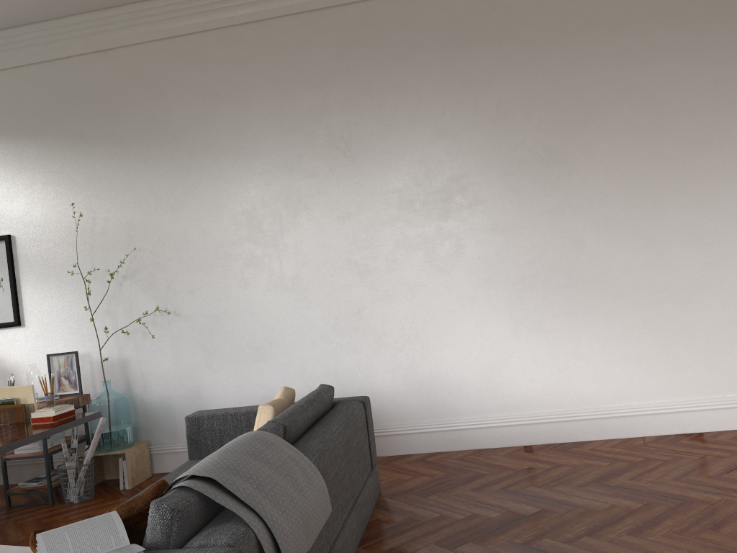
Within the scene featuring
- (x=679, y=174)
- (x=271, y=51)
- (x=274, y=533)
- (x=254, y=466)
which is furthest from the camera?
(x=271, y=51)

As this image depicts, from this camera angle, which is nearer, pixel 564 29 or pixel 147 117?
pixel 564 29

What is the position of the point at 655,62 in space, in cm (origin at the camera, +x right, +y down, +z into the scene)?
(215, -171, 479)

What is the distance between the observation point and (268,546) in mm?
2032

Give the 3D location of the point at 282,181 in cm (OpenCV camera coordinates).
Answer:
(-71, -90, 526)

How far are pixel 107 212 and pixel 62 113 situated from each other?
96 centimetres

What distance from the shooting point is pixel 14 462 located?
18.6ft

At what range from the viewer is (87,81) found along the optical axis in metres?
5.52

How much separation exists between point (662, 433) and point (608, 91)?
8.61ft

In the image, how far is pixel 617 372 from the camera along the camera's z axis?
16.0 feet

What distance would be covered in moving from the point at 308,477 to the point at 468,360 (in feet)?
8.78

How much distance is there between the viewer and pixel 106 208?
18.1 feet

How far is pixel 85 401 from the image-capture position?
17.5ft

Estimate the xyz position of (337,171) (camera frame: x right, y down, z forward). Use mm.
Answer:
(-249, -964, 5186)

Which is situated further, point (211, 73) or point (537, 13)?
point (211, 73)

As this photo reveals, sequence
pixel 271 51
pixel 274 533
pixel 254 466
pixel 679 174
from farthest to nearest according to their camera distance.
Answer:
pixel 271 51 > pixel 679 174 > pixel 254 466 > pixel 274 533

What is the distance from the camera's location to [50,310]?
5611 mm

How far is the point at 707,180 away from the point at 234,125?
372cm

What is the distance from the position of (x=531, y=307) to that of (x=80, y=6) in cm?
449

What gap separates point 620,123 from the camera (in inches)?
190

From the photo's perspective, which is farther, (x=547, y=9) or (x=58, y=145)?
(x=58, y=145)

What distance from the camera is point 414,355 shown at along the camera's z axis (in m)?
5.11

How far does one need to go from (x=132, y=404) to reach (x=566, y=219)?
154 inches
